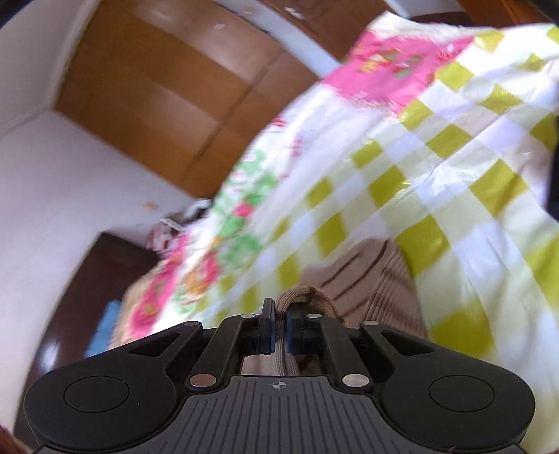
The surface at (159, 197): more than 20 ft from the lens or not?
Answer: No
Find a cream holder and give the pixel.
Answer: This image doesn't seem to have a cream holder in it.
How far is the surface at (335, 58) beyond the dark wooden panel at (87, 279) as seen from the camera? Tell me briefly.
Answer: Approximately 2.6 ft.
